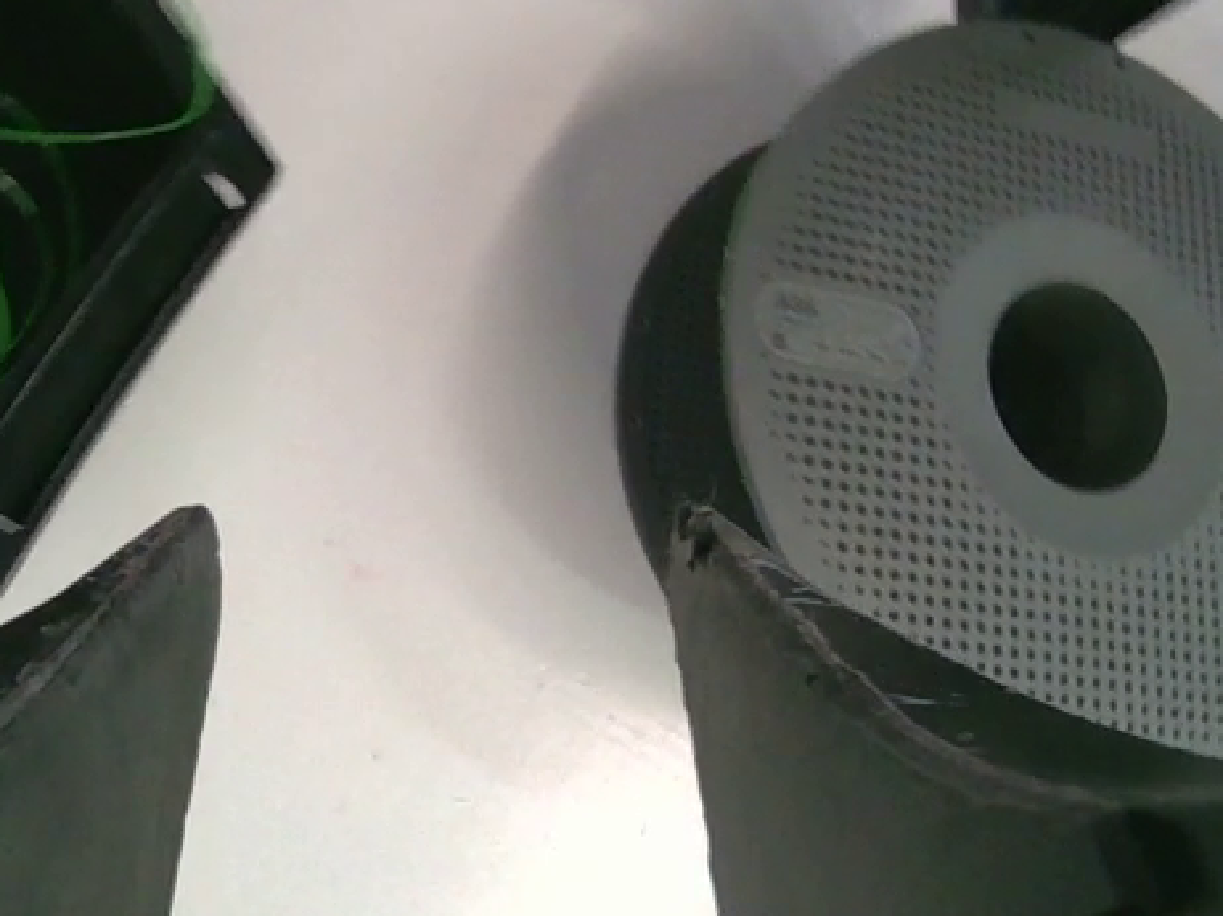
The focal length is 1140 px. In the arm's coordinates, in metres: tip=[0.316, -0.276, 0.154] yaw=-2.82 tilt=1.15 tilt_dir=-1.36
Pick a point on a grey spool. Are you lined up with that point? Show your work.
Grey spool: at (1054, 393)
Where the gripper would land if it went straight down: (311, 613)
Gap right in the picture: about 0.190 m
Gap up in the picture: about 0.056 m
Picture right, in the arm's axes = (cos(yaw), sin(yaw)) = (cos(-2.82), sin(-2.82)) = (-0.949, -0.316)
Picture up, in the arm's axes = (-sin(yaw), cos(yaw)) = (0.316, -0.949)
Move = gap right * picture right + gap up * picture up = 0.190 * (-0.949, -0.316) + 0.056 * (0.316, -0.949) = (-0.163, -0.113) m
Target = tip + move = (0.316, -0.276) + (-0.163, -0.113) = (0.153, -0.389) m
Length of the move = sqrt((-0.163)^2 + (-0.113)^2) = 0.198 m
Lined up (within 0.02 m)? 0.198 >= 0.02, so no
